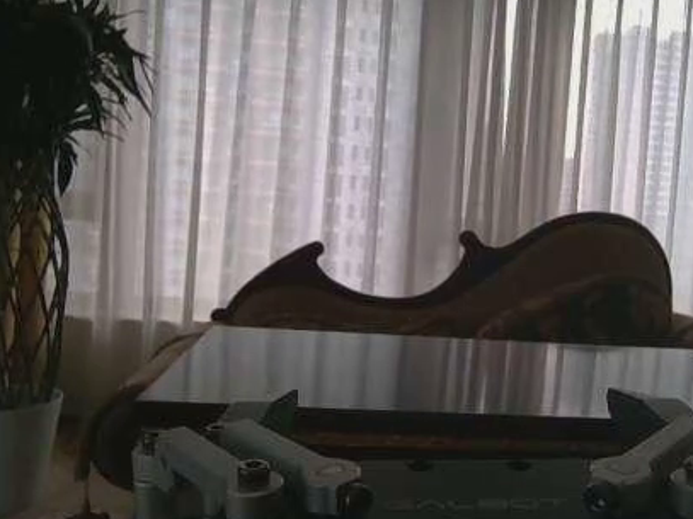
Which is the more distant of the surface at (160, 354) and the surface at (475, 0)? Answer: the surface at (475, 0)
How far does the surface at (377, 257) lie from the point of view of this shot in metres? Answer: ~3.00 m
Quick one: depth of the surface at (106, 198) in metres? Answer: ~2.97 m
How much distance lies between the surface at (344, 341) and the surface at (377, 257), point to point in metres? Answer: ~1.92 m
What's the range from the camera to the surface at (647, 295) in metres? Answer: ~2.17 m
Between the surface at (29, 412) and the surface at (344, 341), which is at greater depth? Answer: the surface at (29, 412)
